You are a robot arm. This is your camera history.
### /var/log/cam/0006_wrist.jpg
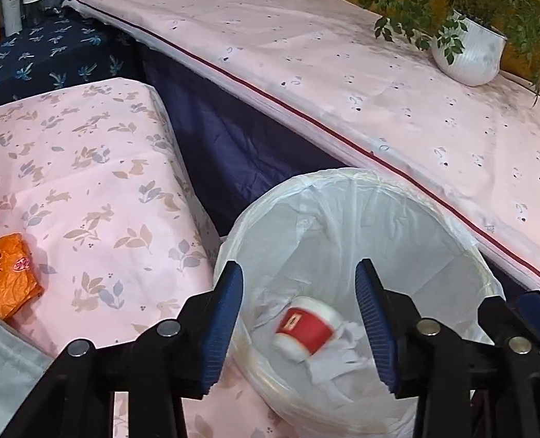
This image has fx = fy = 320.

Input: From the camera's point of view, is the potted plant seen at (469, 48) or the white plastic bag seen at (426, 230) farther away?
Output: the potted plant
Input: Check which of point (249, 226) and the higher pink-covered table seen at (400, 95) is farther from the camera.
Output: the higher pink-covered table seen at (400, 95)
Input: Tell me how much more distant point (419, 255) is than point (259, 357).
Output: approximately 140 mm
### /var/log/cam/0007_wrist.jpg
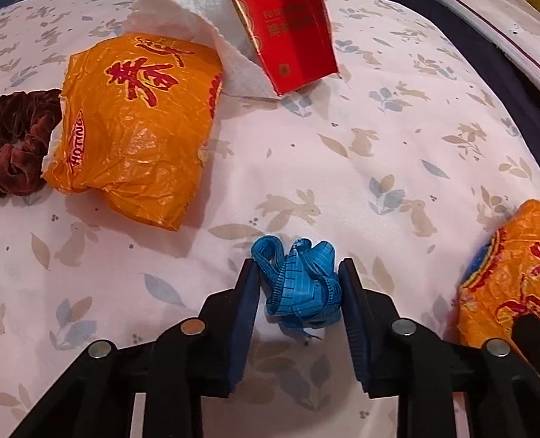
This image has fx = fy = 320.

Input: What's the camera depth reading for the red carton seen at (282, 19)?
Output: approximately 162 mm
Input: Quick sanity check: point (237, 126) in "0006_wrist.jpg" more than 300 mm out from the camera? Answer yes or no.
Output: yes
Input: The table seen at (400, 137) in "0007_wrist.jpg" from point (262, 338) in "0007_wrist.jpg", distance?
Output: approximately 147 mm
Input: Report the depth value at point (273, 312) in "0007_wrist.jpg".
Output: approximately 111 mm
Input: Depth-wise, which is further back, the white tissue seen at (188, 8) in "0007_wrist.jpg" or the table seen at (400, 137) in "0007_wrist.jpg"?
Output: the table
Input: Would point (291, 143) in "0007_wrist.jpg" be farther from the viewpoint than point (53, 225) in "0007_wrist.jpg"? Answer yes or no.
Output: yes
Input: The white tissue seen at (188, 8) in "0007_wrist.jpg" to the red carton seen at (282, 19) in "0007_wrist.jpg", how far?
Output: approximately 71 mm
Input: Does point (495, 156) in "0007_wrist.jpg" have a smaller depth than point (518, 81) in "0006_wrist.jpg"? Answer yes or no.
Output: yes
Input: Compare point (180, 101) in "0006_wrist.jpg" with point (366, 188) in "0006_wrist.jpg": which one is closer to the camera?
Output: point (366, 188) in "0006_wrist.jpg"
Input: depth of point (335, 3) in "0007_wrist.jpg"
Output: approximately 288 mm
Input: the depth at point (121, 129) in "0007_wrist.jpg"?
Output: approximately 107 mm
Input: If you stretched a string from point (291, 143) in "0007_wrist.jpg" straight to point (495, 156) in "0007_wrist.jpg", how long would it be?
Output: approximately 157 mm
